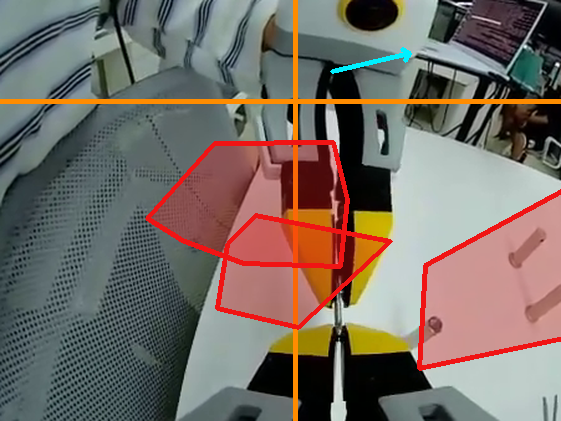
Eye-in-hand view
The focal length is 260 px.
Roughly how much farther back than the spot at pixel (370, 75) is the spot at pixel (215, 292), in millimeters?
around 108mm

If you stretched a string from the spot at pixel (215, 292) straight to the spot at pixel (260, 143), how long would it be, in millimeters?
around 163mm

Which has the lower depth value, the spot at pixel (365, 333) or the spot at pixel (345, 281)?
the spot at pixel (365, 333)

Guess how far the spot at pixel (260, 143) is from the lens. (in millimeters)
around 121mm

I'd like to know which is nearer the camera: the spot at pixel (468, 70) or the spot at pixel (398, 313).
the spot at pixel (398, 313)

